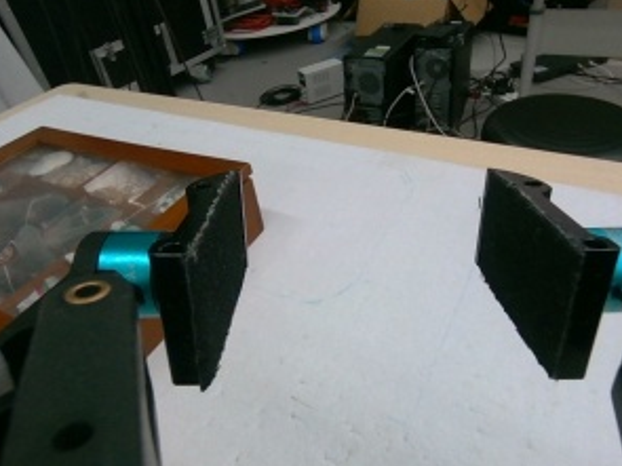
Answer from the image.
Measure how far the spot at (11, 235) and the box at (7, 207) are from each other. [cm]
4.1
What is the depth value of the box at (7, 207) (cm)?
36.7
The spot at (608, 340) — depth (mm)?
262
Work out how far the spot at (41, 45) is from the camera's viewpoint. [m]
1.733
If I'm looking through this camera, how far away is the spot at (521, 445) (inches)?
8.8
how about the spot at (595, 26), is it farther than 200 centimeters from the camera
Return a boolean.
false
